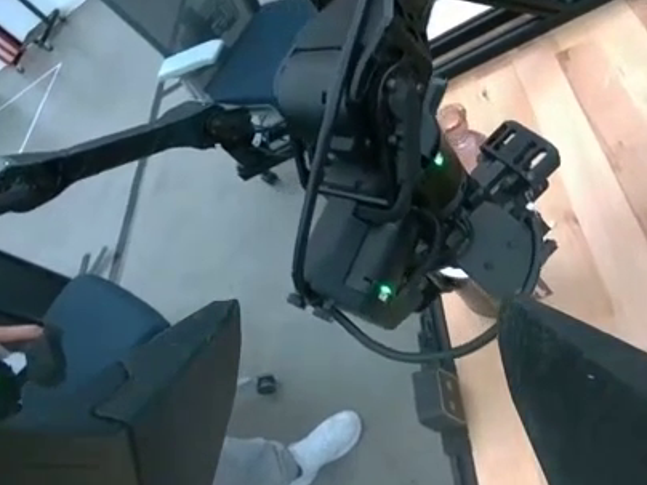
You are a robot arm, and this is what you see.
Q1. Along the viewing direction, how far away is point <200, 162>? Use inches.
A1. 99.7 in.

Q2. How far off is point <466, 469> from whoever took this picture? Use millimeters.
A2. 453 mm.

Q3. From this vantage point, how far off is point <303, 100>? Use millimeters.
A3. 270 mm.

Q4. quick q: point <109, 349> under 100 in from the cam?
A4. Yes.

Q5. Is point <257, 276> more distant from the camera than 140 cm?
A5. Yes.

